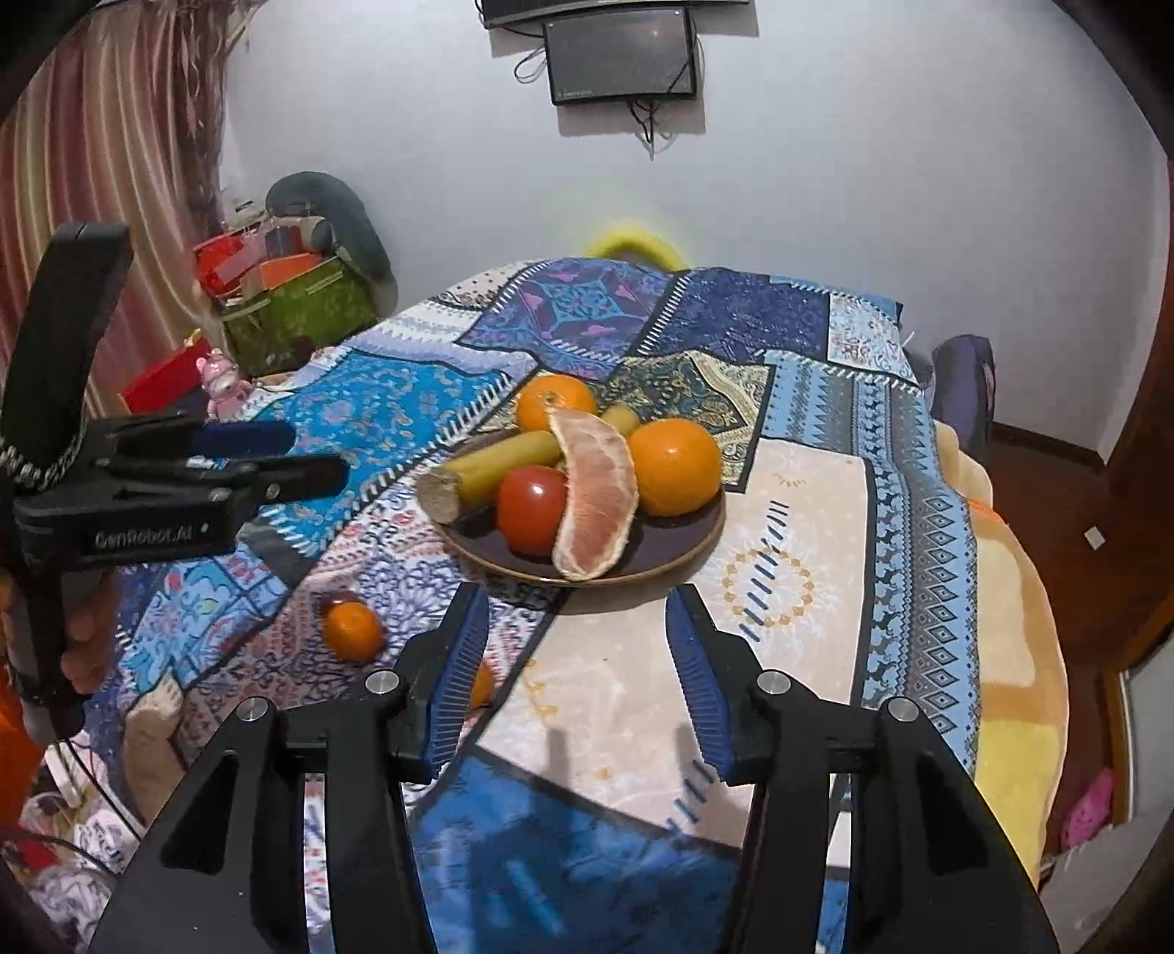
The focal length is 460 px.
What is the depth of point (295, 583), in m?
0.269
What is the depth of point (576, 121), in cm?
97.4
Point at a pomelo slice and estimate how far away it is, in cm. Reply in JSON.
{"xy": [601, 475], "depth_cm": 24.5}
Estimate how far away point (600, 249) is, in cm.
121.0
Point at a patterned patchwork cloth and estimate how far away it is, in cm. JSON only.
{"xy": [580, 803], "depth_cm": 16.2}
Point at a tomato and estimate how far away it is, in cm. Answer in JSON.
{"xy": [532, 494], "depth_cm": 23.7}
